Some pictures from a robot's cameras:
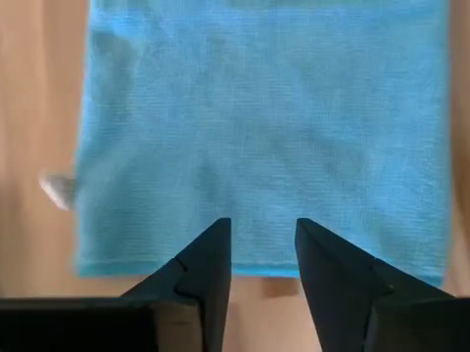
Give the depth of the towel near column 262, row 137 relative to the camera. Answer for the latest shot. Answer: 17.3 centimeters.
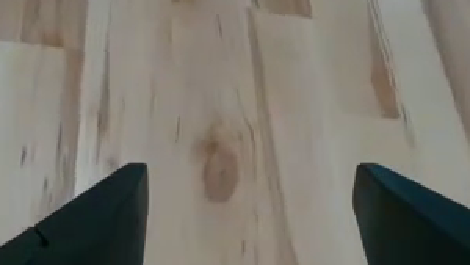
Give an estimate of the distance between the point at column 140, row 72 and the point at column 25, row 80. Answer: 5.3 centimeters.
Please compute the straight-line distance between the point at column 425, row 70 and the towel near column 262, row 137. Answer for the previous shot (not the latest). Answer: 9.6 centimeters.
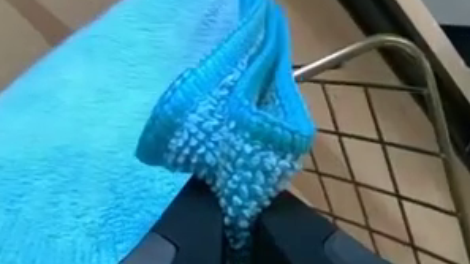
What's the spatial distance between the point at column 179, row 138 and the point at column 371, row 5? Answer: 26.0 centimeters.
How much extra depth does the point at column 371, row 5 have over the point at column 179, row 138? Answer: 23.0 centimeters.
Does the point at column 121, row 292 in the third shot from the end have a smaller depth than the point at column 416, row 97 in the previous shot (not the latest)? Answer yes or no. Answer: Yes.
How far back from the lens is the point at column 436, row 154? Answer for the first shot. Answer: 16.4 centimeters.
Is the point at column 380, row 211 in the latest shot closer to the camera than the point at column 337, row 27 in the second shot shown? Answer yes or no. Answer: No.
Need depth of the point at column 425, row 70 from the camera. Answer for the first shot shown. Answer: 17.0 centimeters.
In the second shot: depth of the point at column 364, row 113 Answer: 28.4 centimeters.
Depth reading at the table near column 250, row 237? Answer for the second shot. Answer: 22.9 centimeters.
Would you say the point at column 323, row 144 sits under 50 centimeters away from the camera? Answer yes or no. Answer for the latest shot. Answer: Yes.
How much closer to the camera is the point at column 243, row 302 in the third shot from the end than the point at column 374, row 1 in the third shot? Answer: 15.5 centimeters.
